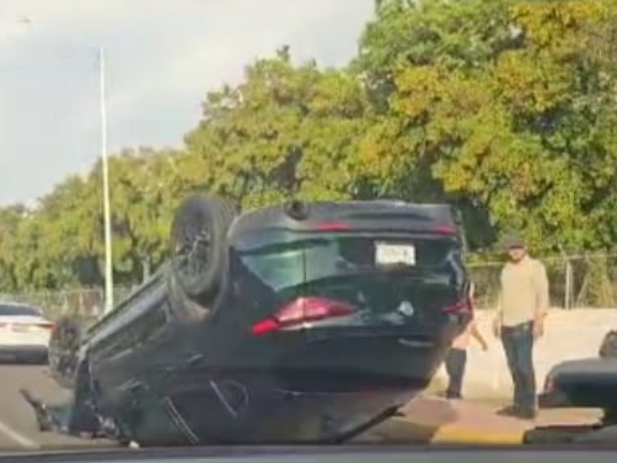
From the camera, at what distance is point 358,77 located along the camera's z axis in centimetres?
3611

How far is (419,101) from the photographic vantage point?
31.6m

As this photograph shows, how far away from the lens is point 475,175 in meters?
29.9

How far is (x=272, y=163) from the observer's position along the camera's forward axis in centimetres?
2318

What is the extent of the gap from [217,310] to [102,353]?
1.59 m

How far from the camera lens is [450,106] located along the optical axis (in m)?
30.9

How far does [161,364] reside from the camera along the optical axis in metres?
9.47

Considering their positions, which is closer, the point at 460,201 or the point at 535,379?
the point at 535,379

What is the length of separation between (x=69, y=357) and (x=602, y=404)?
26.0 feet

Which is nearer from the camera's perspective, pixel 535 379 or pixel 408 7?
pixel 535 379

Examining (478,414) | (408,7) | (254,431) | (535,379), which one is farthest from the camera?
(408,7)

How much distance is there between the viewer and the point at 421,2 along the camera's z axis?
36120 mm

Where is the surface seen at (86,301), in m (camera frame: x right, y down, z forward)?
(-2.34, 0.73, 18.04)

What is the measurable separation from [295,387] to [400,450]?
21.5ft

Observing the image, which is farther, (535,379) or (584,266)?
(584,266)

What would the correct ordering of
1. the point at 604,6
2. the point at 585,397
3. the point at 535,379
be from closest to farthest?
the point at 585,397 < the point at 535,379 < the point at 604,6

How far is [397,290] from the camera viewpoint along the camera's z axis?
9717 millimetres

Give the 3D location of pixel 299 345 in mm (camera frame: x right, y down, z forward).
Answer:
(-47, 608, 9177)

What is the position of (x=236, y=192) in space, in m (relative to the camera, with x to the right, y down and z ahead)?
(-0.79, -0.43, 18.99)

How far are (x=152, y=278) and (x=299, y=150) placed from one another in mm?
16694

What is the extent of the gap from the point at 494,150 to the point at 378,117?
15.2ft

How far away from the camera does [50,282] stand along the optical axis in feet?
76.9

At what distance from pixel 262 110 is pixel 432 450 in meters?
23.7
